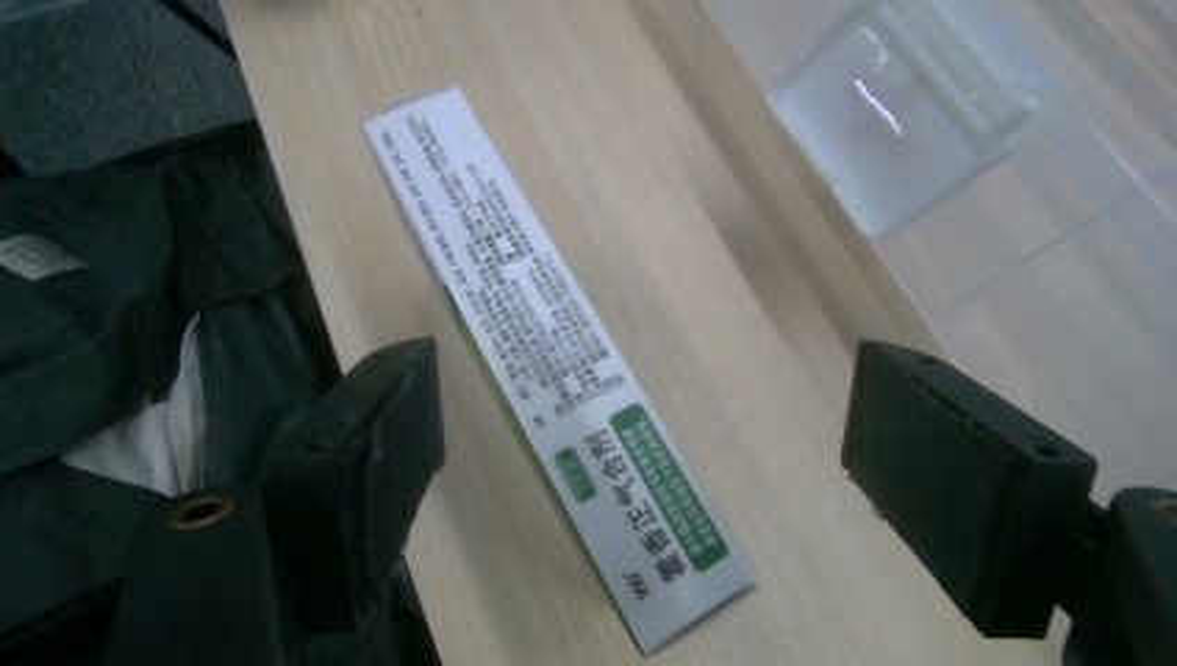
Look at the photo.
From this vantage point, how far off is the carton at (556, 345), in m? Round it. Approximately 0.13 m.
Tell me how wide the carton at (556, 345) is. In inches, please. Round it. 1 in
